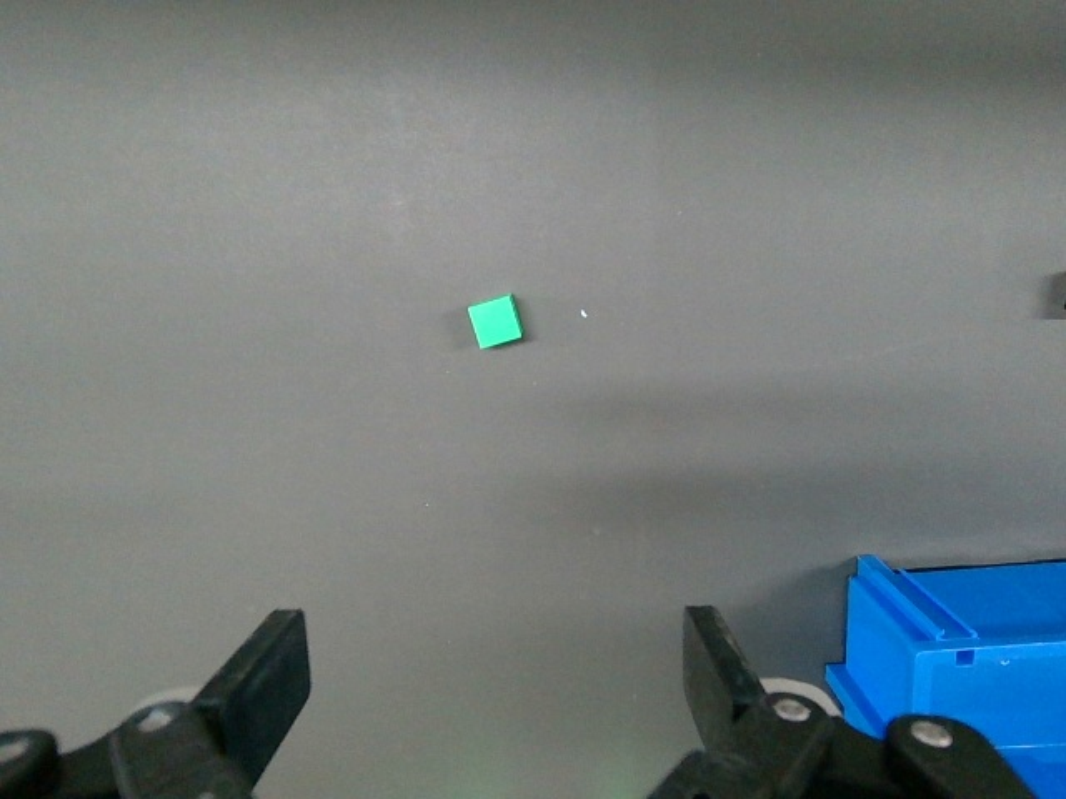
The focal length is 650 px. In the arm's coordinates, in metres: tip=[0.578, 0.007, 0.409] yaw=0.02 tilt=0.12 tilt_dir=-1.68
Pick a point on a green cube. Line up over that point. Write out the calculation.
Green cube: pixel (493, 317)
Spot straight below the gripper: (533, 381)
Offset right in the picture ~ -0.032 m
Offset up in the picture ~ 0.058 m
Picture right, in the arm's axes = (cos(yaw), sin(yaw)) = (cos(0.02), sin(0.02)) = (1.000, 0.020)
Picture up, in the arm's axes = (-sin(yaw), cos(yaw)) = (-0.020, 1.000)
Move = offset right * picture right + offset up * picture up = -0.032 * (1.000, 0.020) + 0.058 * (-0.020, 1.000) = (-0.033, 0.057) m
Goal = tip + move = (0.578, 0.007) + (-0.033, 0.057) = (0.545, 0.064) m
Distance to move = sqrt((-0.033)**2 + 0.057**2) = 0.066 m
Lined up already (within 0.02 m)? 0.066 >= 0.02, so no
